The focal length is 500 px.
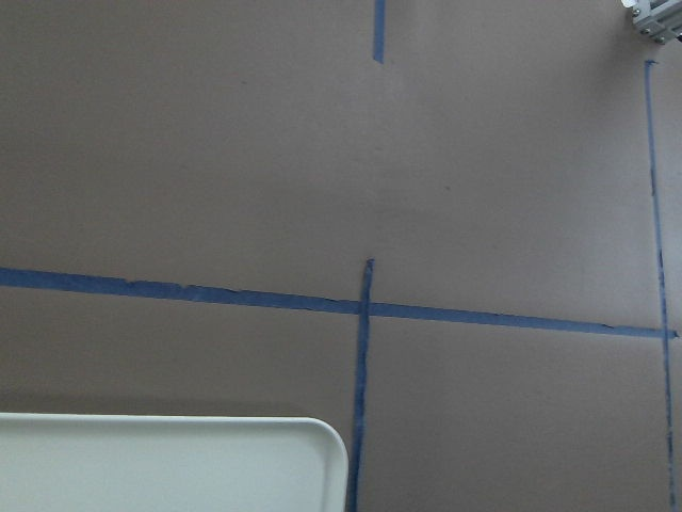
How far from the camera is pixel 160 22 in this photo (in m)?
0.329

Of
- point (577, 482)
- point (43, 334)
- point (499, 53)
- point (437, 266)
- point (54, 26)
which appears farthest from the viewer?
point (499, 53)

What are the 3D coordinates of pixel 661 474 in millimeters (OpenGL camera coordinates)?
(341, -230, -526)

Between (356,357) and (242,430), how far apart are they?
9.6cm

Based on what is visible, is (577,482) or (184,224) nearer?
(184,224)

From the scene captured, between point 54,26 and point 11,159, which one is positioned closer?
point 11,159

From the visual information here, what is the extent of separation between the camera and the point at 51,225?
282mm

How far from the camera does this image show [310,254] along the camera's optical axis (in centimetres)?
35.8

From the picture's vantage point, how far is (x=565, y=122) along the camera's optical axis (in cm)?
52.7

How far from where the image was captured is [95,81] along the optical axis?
0.304m

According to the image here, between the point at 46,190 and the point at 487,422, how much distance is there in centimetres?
36.7

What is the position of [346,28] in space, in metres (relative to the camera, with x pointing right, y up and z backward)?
(0.004, 0.188, -0.403)

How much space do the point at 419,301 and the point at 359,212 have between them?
0.087 metres

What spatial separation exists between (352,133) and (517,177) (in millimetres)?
184

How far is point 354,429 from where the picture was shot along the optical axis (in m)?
0.356

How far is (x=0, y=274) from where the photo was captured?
0.267 metres

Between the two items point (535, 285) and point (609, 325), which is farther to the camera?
point (609, 325)

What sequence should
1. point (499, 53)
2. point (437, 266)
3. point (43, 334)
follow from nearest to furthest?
1. point (43, 334)
2. point (437, 266)
3. point (499, 53)

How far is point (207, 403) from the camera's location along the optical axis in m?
0.309

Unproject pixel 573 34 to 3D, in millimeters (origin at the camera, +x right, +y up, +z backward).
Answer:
(262, 252, -556)

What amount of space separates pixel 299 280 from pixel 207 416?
0.355 feet

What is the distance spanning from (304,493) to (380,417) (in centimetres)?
7.7

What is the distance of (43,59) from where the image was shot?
0.291 metres
